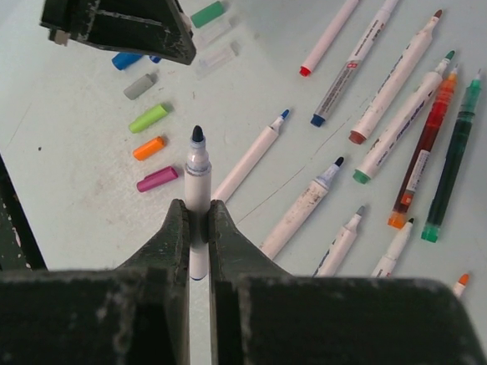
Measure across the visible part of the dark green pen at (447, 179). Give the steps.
True size ≈ 12.5 cm
Edge pixels: (428, 241), (481, 69)
Size in pixels = sqrt((481 - 428)^2 + (241 - 69)^2) = 180 px
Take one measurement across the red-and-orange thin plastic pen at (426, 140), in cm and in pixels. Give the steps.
True size ≈ 11.9 cm
Edge pixels: (395, 226), (453, 68)
Size in pixels = sqrt((453 - 395)^2 + (226 - 68)^2) = 168 px
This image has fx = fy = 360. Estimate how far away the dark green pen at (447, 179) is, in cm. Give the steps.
Distance from the camera = focal length * true size / size in pixels = 360 * 12.5 / 180 = 25.0 cm
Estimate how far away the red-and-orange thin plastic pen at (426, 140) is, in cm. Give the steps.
Distance from the camera = focal length * true size / size in pixels = 360 * 11.9 / 168 = 25.5 cm
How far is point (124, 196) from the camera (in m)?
0.359
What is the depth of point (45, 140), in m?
0.413
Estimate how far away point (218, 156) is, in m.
0.322
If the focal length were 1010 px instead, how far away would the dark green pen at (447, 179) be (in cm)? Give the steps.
Distance from the camera = focal length * true size / size in pixels = 1010 * 12.5 / 180 = 70.1 cm
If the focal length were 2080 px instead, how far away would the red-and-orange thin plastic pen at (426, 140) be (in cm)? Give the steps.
Distance from the camera = focal length * true size / size in pixels = 2080 * 11.9 / 168 = 147.3 cm
